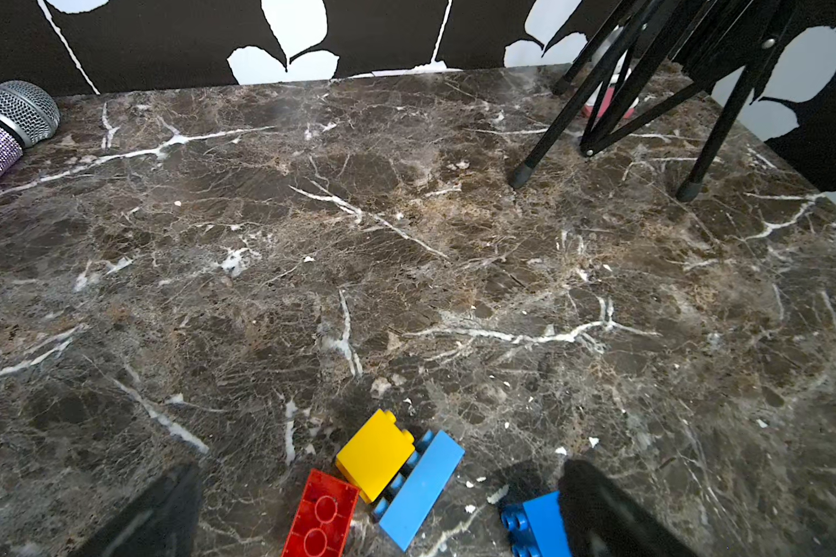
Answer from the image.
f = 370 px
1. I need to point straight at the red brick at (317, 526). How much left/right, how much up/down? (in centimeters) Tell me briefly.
Approximately 3.2 cm left and 13.2 cm down.
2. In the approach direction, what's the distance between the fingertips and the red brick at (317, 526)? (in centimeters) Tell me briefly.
Still 6.5 cm.
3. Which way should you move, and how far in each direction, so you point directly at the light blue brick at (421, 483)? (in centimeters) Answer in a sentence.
Go 2.8 cm right and 11.8 cm down.
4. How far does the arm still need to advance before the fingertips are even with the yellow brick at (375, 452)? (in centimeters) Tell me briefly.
Something like 9.1 cm.
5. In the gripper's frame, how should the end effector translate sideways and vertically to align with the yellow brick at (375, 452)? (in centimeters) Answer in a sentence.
It's 0.1 cm right and 10.8 cm down.
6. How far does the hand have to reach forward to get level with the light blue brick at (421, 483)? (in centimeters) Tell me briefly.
The light blue brick at (421, 483): 8.0 cm.
